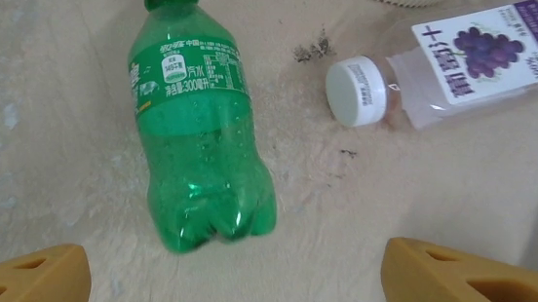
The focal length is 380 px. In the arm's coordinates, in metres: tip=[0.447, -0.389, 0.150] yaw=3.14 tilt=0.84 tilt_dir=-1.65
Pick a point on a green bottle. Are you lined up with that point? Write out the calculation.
Green bottle: at (199, 151)
Where the gripper would land if lowered vertically: (212, 264)
Error right in the picture ~ -0.010 m
Error up in the picture ~ 0.048 m
Picture right, in the arm's axes = (cos(yaw), sin(yaw)) = (cos(3.14), sin(3.14)) = (-1.000, 0.002)
Picture up, in the arm's axes = (-sin(yaw), cos(yaw)) = (-0.002, -1.000)
Move = error right * picture right + error up * picture up = -0.010 * (-1.000, 0.002) + 0.048 * (-0.002, -1.000) = (0.010, -0.048) m
New position = tip + move = (0.447, -0.389) + (0.010, -0.048) = (0.457, -0.437) m
Length of the move = sqrt(0.010**2 + (-0.048)**2) = 0.049 m
Lined up (within 0.02 m)? 0.049 >= 0.02, so no
